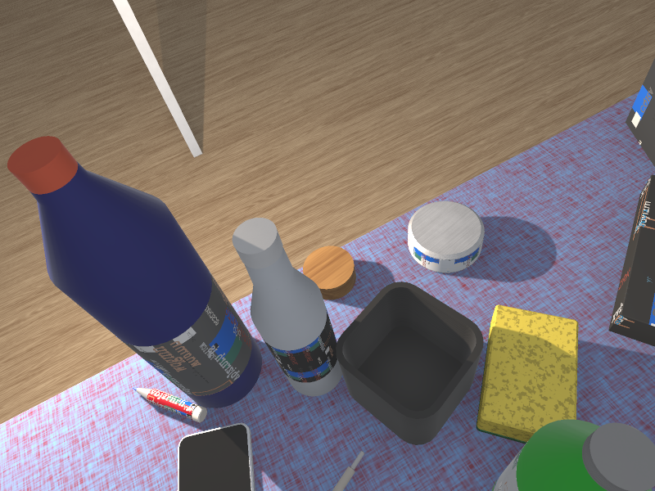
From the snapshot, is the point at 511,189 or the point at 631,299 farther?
the point at 511,189

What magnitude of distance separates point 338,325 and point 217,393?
5.74 inches

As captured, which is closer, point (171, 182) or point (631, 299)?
point (631, 299)

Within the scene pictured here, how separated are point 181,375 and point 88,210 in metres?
0.186

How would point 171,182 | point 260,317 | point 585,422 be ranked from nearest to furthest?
point 585,422, point 260,317, point 171,182

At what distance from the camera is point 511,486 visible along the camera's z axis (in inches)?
11.93

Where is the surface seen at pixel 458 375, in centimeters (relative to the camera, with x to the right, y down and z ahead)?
(10.6, 10.5, 37.1)

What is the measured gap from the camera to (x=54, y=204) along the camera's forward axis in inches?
10.25

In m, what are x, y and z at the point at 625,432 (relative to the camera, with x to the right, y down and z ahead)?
(0.143, 0.090, 0.220)

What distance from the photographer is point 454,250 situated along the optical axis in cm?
50.0

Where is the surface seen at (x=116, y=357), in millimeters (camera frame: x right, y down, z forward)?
(-610, 323, 1323)

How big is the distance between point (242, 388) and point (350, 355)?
0.118 metres

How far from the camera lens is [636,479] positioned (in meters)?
0.208

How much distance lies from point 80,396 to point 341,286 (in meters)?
0.311

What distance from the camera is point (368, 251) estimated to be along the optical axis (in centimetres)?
56.0

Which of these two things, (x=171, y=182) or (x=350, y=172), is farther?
(x=171, y=182)

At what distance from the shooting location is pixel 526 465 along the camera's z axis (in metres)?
0.271

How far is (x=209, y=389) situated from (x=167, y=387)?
8.9cm

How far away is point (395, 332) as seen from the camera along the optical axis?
48.9cm

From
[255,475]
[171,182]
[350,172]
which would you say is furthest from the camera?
[171,182]

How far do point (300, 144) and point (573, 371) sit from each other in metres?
1.475

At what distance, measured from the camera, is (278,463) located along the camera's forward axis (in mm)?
431

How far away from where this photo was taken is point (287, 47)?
2176 millimetres
